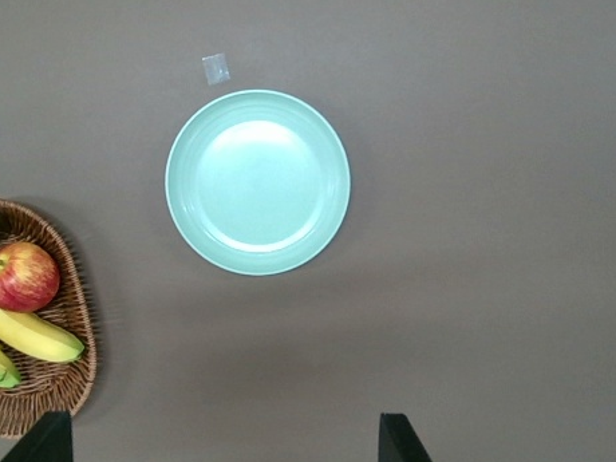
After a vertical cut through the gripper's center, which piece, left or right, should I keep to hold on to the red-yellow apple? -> left
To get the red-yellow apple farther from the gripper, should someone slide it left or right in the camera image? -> left
